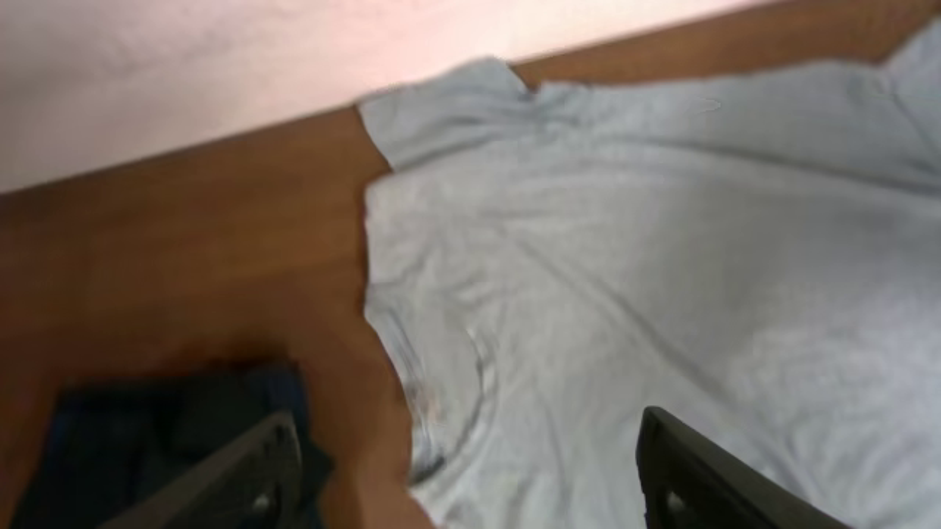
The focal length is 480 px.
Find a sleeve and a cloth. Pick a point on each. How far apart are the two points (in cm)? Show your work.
Sleeve: pixel (438, 116), depth ≈ 46.4 cm
Cloth: pixel (655, 243), depth ≈ 42.7 cm
Gap in the image plane ≈ 23.2 cm
Depth gap = 46.4 - 42.7 = 3.7 cm
Distance = √(gap in the image plane² + depth gap²) = √(23.2² + 3.7²) = 23.5 cm
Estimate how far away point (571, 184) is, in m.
0.442
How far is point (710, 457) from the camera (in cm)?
7.2
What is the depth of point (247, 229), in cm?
45.7
